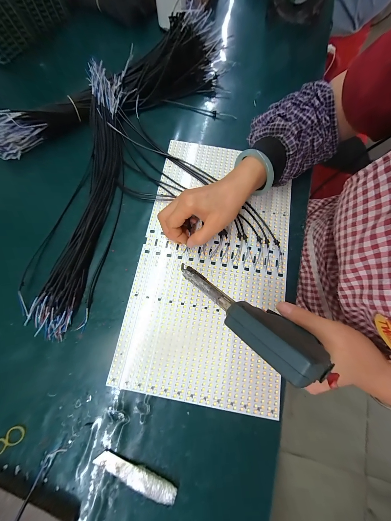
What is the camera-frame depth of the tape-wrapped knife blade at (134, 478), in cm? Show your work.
Edges: (97, 456), (175, 499)
Actual size across the line of sight ≈ 10.8 cm
Size in pixels = √((175 − 97)² + (499 − 456)²) = 89 px
Focal length ≈ 180 px
Depth = focal length × actual size ÷ size in pixels = 180 × 10.8 ÷ 89 = 21.8 cm
